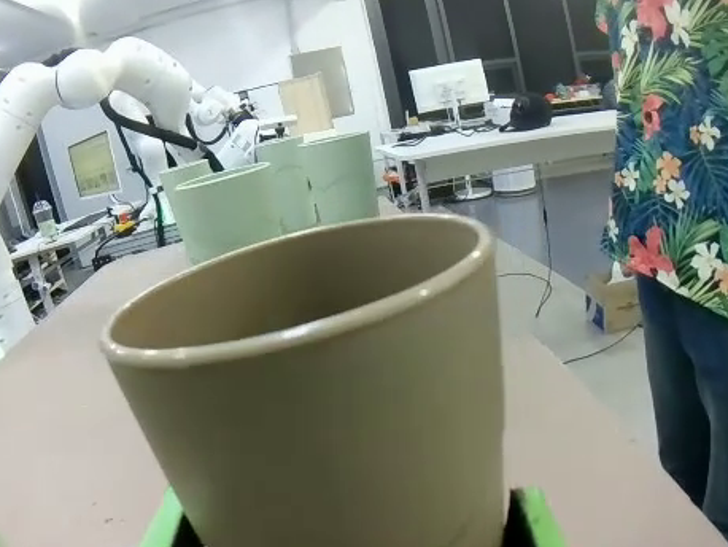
Distance of the surface at (286,97) from the lens (feet)? Answer: 8.0
quick q: the surface at (552,279) under 20 ft from the cam? Answer: Yes.
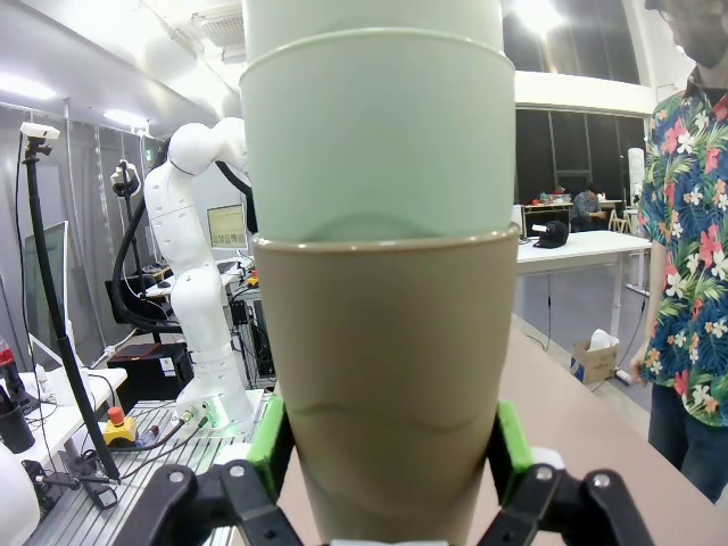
Distance of the surface at (55,206) from the lens (feet)? Answer: 9.8
quick q: the surface at (571,309) under 7 ft from the cam? Answer: No.
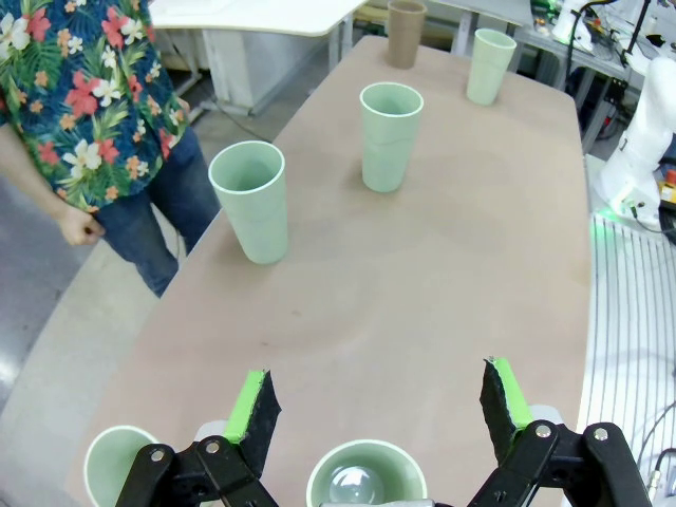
Distance of the surface at (423,318) from the lens (feet)? Answer: 1.6
quick q: the surface at (547,238) under 4 ft from the cam? Answer: Yes.
